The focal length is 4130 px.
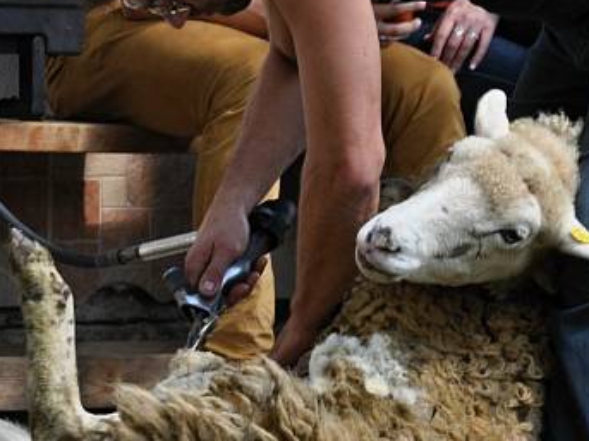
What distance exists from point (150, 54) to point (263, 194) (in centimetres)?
307

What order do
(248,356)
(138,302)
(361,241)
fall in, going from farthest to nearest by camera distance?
(138,302) > (248,356) > (361,241)

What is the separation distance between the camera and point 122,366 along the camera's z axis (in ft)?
35.3

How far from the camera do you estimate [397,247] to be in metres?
6.20

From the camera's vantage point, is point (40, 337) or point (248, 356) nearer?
point (40, 337)

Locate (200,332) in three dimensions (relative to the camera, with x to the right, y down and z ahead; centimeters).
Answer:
(-16, 19, 718)

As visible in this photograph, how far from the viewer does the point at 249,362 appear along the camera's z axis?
665 centimetres

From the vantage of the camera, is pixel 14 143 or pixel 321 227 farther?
pixel 14 143

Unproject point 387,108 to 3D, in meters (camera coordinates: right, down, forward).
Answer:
(0.23, -0.27, 10.03)

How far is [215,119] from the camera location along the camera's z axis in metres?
9.87

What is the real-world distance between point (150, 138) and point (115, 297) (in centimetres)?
166

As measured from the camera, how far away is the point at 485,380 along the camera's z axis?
663 centimetres

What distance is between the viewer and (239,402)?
21.2 ft

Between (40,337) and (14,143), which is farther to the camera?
(14,143)

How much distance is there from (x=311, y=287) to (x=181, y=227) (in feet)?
17.4

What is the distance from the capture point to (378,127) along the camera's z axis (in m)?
6.37

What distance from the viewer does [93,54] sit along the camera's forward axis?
1050 centimetres

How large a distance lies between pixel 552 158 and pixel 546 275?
19 centimetres

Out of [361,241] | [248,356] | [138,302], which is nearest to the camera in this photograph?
[361,241]

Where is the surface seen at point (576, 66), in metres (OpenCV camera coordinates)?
(0.51, -0.28, 7.51)

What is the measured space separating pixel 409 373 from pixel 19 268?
69cm

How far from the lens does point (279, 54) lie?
7.10 metres

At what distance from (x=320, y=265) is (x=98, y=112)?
4.08 meters
